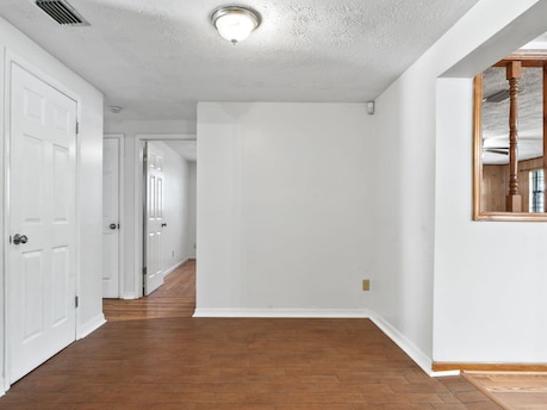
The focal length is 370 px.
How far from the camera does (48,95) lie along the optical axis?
258 cm

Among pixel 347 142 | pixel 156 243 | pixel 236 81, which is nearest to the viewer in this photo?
pixel 236 81

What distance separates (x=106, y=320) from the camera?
3534mm

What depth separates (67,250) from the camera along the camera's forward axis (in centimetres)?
282

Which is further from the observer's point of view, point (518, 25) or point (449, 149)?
point (449, 149)

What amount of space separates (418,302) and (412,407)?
0.85 m

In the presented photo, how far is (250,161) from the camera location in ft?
12.4

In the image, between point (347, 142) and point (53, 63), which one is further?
point (347, 142)

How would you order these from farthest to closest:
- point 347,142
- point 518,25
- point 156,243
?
1. point 156,243
2. point 347,142
3. point 518,25

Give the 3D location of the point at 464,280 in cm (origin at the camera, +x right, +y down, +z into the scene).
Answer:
(126, 51, 248)

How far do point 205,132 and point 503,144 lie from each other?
5678 mm

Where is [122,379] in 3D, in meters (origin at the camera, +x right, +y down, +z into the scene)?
(-0.97, 1.12, 2.26)

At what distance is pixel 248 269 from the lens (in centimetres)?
372

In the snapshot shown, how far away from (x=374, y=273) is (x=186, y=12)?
2806mm

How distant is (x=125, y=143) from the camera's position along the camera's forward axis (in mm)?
4472

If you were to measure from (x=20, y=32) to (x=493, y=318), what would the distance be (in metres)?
3.59

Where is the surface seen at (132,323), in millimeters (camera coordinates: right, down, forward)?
(-1366, 1151, 3438)

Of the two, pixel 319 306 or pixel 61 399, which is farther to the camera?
pixel 319 306

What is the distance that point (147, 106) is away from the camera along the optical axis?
3.91 meters

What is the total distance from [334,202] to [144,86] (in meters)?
2.13

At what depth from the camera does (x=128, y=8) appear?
206 centimetres

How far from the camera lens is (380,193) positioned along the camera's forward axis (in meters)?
3.58

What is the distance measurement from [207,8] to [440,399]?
2590 millimetres
